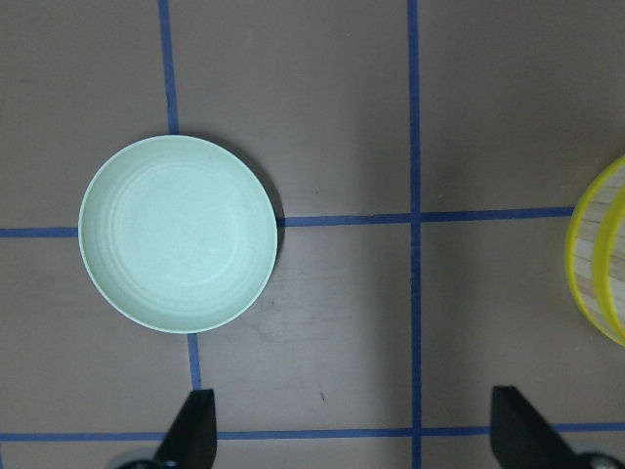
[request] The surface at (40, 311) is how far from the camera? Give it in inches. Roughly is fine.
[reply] 20in.
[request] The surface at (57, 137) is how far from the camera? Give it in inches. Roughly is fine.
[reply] 18in.
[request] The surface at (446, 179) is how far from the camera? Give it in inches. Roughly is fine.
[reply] 18in.
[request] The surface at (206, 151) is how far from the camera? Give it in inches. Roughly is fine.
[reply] 18in.
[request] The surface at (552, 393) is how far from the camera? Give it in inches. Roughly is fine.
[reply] 19in.
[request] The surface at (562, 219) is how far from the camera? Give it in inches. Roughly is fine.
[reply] 18in.
